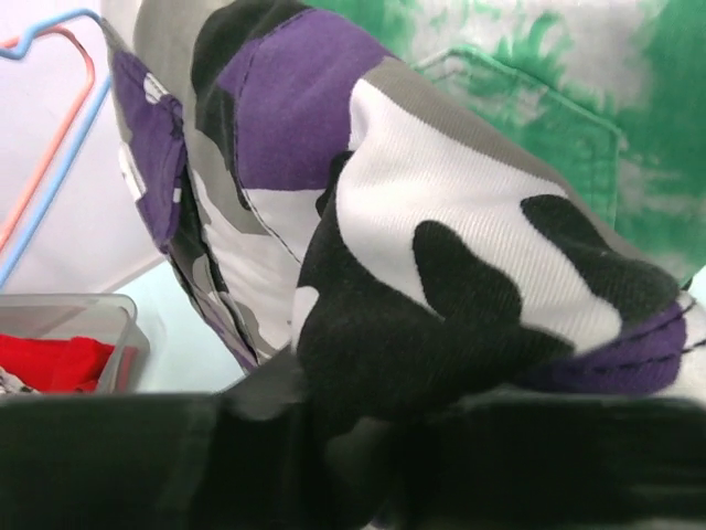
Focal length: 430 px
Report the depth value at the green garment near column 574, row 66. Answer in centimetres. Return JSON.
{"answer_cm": 16}
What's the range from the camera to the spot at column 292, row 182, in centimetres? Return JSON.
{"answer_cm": 12}
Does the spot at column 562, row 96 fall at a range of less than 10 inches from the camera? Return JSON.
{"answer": true}
